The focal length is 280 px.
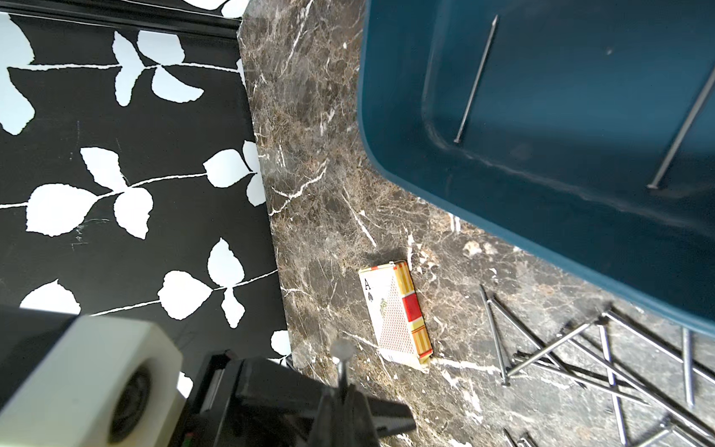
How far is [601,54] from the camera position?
0.526 feet

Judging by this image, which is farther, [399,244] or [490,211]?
[399,244]

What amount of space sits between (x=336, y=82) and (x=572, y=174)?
0.261 m

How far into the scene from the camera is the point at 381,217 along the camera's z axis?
32.3 cm

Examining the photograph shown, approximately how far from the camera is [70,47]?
0.475 metres

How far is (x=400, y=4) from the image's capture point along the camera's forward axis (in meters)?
0.204

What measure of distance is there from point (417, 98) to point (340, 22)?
0.502ft

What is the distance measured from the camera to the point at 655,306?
0.357 ft

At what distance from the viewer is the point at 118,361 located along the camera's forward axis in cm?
6.6

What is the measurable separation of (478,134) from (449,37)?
0.071m

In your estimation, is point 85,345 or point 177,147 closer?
point 85,345

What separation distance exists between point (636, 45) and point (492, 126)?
7.3cm

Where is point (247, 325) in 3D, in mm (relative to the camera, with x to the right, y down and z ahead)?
(-268, 230, 662)

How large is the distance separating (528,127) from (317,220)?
31.1 centimetres

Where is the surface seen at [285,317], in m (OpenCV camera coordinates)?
(-0.189, 0.227, 0.717)

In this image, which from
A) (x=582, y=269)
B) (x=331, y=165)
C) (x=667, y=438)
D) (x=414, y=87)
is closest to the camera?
(x=582, y=269)

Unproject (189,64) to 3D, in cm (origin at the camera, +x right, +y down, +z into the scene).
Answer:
(-34.6, -30.3, 57.9)

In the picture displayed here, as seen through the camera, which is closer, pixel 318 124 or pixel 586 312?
pixel 586 312

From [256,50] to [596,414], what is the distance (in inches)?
24.63

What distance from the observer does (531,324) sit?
212 mm

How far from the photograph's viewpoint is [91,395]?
59 millimetres

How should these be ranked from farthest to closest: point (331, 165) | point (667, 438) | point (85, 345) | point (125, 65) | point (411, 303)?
point (125, 65) > point (331, 165) > point (411, 303) > point (667, 438) > point (85, 345)

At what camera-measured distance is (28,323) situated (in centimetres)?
6.6
